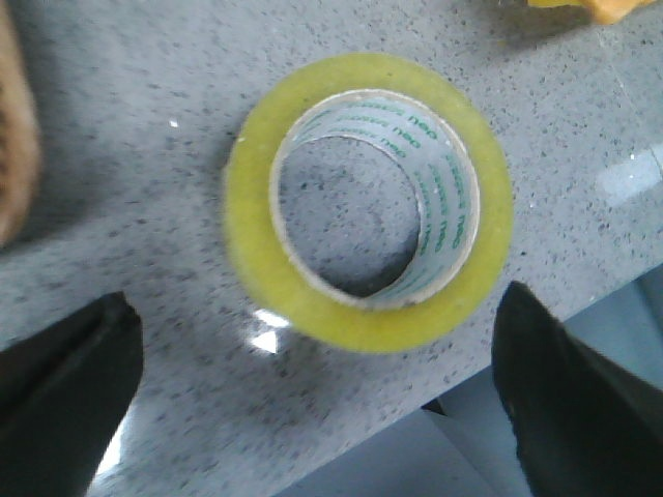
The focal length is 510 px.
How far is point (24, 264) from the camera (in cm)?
19.6
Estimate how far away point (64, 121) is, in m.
0.209
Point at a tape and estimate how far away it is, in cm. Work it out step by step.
Position in the image: (383, 100)
Opposite edges: (233, 149), (506, 255)
Size in pixels = √((506 − 233)² + (255 − 149)²) = 293 px
True size ≈ 10.9 cm
Depth = focal length × true size ÷ size in pixels = 510 × 10.9 ÷ 293 = 19.0 cm
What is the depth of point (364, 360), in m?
0.224
